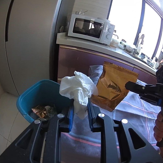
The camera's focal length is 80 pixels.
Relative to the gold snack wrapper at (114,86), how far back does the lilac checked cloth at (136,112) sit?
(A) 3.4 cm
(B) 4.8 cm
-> (B) 4.8 cm
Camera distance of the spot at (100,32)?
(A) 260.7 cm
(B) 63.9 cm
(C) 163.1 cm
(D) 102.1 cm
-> (B) 63.9 cm
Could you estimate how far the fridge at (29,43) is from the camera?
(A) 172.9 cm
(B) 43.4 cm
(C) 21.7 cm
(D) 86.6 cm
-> (B) 43.4 cm
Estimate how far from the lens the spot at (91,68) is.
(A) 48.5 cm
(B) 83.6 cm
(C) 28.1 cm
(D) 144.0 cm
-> (A) 48.5 cm
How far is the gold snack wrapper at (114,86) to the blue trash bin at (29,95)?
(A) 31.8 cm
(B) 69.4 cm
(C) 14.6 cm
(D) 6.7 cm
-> (A) 31.8 cm
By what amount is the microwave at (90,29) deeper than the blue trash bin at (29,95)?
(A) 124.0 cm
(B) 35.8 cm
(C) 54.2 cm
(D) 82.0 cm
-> (B) 35.8 cm
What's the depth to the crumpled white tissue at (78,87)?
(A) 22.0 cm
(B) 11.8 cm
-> (B) 11.8 cm
